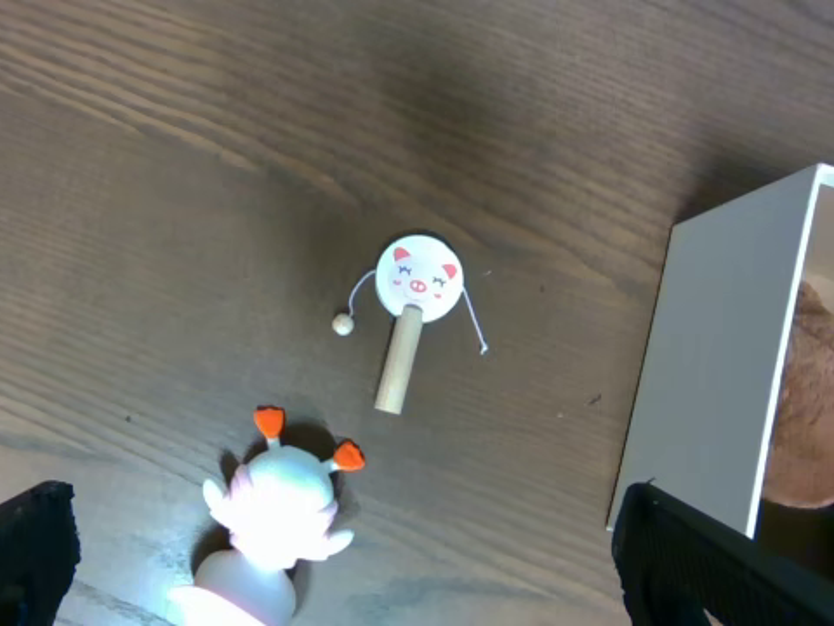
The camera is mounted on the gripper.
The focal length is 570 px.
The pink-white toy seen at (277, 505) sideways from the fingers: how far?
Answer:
The side offset from the fingertips to the pink-white toy seen at (277, 505) works out to 2.9 centimeters to the left.
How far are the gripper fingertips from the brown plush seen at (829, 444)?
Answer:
The brown plush sits 27.8 centimeters from the gripper's fingertips.
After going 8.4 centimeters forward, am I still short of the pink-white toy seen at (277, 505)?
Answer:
Yep.
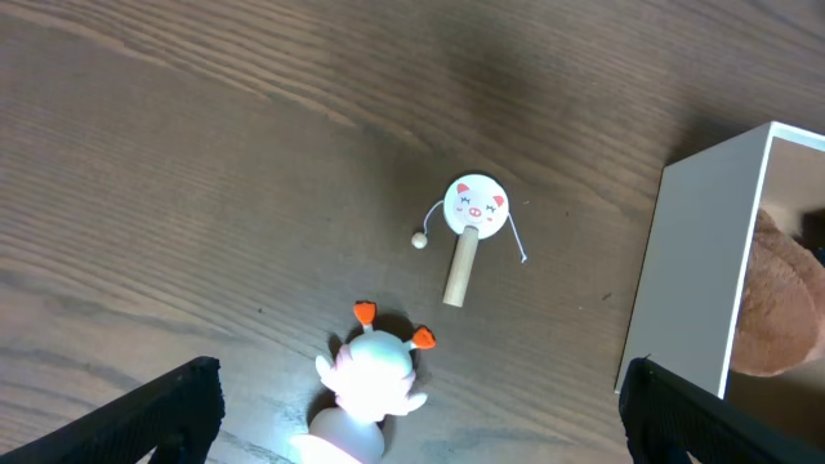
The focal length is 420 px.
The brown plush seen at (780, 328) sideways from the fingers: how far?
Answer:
The side offset from the fingertips to the brown plush works out to 22.5 centimeters to the right.
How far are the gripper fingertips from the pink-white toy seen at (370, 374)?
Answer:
The pink-white toy seen at (370, 374) sits 18.4 centimeters from the gripper's fingertips.
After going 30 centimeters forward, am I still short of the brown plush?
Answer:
Nope.
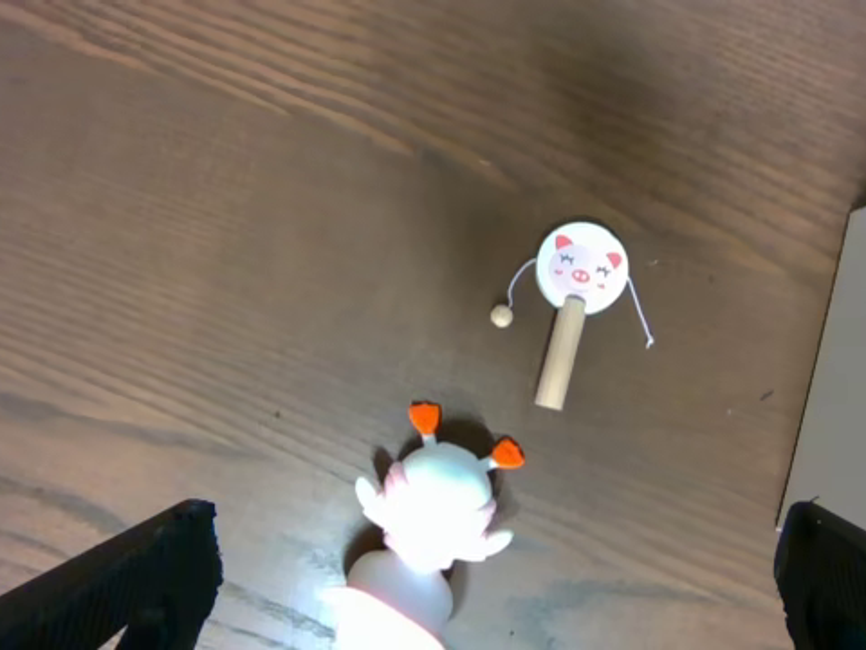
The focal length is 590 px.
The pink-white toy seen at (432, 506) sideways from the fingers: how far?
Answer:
The side offset from the fingertips to the pink-white toy seen at (432, 506) works out to 2.6 centimeters to the left.
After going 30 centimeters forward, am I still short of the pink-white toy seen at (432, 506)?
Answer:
Nope.
